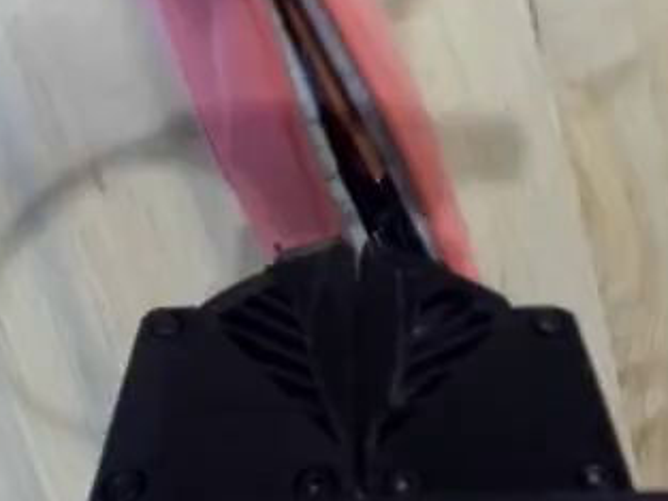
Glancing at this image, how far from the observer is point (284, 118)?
262mm

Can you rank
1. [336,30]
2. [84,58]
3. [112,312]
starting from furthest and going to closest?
[112,312] > [84,58] > [336,30]

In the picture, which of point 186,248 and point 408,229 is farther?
point 186,248

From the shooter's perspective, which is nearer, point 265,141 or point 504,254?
point 265,141

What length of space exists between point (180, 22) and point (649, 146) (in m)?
0.23

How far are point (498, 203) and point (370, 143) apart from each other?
0.12 meters

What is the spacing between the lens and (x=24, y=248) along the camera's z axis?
352 millimetres

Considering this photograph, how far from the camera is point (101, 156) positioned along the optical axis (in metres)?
0.35

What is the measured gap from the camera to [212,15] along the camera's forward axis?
268 mm

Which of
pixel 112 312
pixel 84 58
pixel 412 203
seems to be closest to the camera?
pixel 412 203

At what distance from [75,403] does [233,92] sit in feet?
0.60

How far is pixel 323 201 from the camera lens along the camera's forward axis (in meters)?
0.27

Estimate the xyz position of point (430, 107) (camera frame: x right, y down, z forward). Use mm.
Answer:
(44, -66, 356)

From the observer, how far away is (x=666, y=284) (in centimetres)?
38.7

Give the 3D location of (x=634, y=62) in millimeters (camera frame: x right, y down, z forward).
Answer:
(142, -89, 362)

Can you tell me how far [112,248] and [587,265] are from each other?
8.89 inches

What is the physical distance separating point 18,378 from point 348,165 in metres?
0.20

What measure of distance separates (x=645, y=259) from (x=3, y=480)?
0.33m

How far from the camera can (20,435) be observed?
0.37 metres

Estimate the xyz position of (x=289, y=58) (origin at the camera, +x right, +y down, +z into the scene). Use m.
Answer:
(-0.015, -0.064, 0.257)

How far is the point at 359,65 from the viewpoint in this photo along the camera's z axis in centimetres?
25.7

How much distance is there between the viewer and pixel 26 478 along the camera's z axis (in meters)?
0.37

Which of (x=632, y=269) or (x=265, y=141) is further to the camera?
(x=632, y=269)
